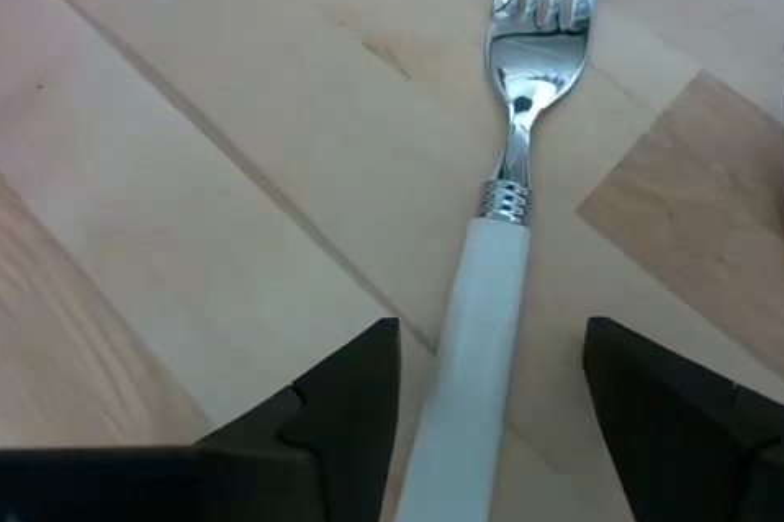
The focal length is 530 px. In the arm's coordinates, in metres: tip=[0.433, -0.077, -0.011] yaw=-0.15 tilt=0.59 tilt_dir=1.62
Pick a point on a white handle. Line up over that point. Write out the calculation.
White handle: at (449, 480)
Where the gripper would land: (494, 343)
Offset right in the picture ≈ -0.008 m
Offset up in the picture ≈ -0.023 m
Picture right, in the arm's axes = (cos(yaw), sin(yaw)) = (cos(-0.15), sin(-0.15)) = (0.989, -0.149)
Picture up, in the arm's axes = (-sin(yaw), cos(yaw)) = (0.149, 0.989)
Move = offset right · picture right + offset up · picture up = -0.008 · (0.989, -0.149) + (-0.023) · (0.149, 0.989) = (-0.011, -0.022) m
Goal = tip + move = (0.433, -0.077) + (-0.011, -0.022) = (0.422, -0.099) m
Distance to move = √((-0.011)² + (-0.022)²) = 0.025 m
Lined up before moving (within 0.02 m)? 0.025 ≥ 0.02, so no
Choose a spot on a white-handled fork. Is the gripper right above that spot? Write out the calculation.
White-handled fork: at (540, 25)
Where the gripper would land: (494, 343)
Offset right in the picture ≈ 0.012 m
Offset up in the picture ≈ 0.066 m
Picture right, in the arm's axes = (cos(yaw), sin(yaw)) = (cos(-0.15), sin(-0.15)) = (0.989, -0.149)
Picture up, in the arm's axes = (-sin(yaw), cos(yaw)) = (0.149, 0.989)
Move = offset right · picture right + offset up · picture up = 0.012 · (0.989, -0.149) + 0.066 · (0.149, 0.989) = (0.022, 0.063) m
Goal = tip + move = (0.433, -0.077) + (0.022, 0.063) = (0.455, -0.014) m
Distance to move = √(0.022² + 0.063²) = 0.067 m
Lined up (within 0.02 m)? 0.067 ≥ 0.02, so no
